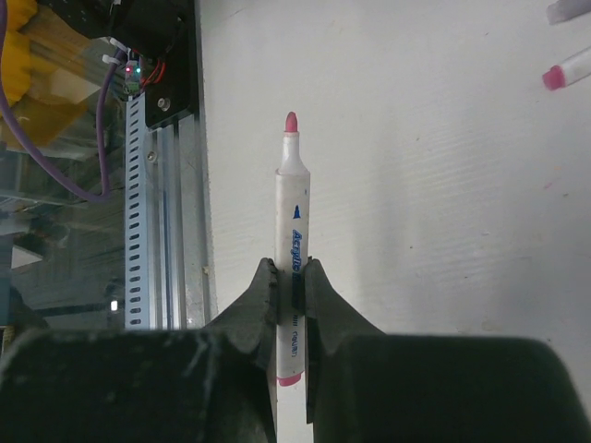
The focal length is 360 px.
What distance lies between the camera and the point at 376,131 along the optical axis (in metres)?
0.25

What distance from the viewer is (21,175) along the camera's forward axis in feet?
1.79

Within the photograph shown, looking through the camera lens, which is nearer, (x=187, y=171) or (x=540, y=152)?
(x=540, y=152)

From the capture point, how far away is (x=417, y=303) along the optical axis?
0.22 m

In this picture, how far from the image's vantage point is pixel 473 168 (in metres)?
0.22

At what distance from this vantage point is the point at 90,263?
1.369 feet

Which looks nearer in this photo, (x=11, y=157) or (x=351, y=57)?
(x=351, y=57)

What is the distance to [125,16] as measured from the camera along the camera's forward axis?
0.33 meters

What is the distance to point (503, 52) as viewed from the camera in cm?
21.7

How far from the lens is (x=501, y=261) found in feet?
0.66

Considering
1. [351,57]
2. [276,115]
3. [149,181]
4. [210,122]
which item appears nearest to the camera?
[351,57]

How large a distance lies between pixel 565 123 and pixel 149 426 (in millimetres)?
242

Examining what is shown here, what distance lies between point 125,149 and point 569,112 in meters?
0.41

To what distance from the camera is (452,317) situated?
0.21 metres

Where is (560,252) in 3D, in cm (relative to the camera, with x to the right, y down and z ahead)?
(14.0, 1.5, 18.9)

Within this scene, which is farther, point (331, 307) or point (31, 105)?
point (31, 105)

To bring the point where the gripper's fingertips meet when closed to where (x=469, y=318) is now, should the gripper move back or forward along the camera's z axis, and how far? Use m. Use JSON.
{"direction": "forward", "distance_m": 0.057}

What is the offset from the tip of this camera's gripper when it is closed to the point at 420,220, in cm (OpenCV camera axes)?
(8.0, -2.0, 7.9)

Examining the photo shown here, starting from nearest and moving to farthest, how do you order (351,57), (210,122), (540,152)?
(540,152)
(351,57)
(210,122)

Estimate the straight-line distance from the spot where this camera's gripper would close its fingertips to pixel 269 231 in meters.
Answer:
0.14

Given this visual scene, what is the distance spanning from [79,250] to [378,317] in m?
0.38

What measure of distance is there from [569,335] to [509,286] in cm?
3.5

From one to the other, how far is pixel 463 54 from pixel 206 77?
0.23 m

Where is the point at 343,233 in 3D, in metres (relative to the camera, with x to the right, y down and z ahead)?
(0.033, 0.007, 0.254)

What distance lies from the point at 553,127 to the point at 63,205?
0.53 meters

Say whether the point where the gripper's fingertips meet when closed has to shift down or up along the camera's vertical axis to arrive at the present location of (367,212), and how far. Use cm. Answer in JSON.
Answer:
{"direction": "up", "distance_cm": 2.5}

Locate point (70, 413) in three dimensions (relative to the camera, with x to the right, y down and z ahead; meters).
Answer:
(-0.019, 0.016, 0.030)
